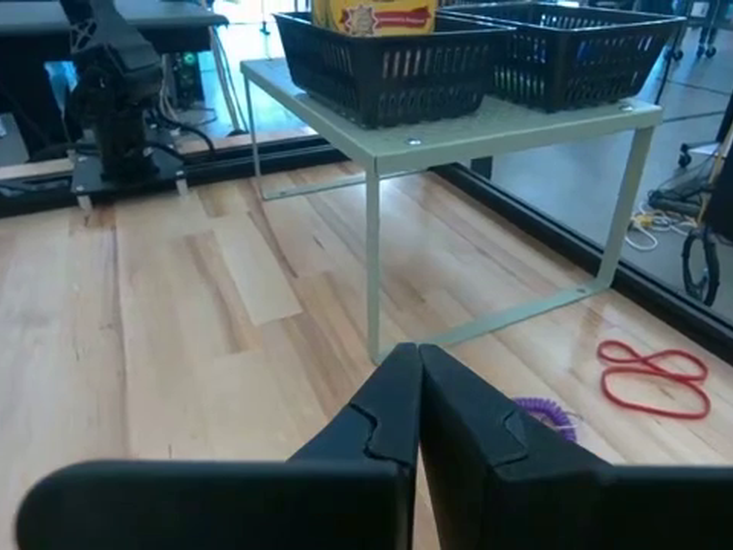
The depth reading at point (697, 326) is 36 centimetres.
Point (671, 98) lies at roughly 410 centimetres from the camera.
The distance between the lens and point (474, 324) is 38 centimetres.
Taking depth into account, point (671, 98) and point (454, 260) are 465 centimetres apart.
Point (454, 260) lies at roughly 47 centimetres from the camera.
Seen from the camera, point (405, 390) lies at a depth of 8 centimetres.
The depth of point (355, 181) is 63 centimetres.
